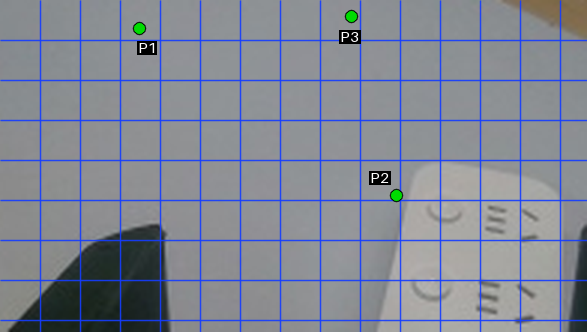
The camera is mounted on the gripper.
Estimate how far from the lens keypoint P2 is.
322mm
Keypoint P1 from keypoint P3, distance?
140mm
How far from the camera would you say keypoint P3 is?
446mm
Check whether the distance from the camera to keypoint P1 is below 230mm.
no
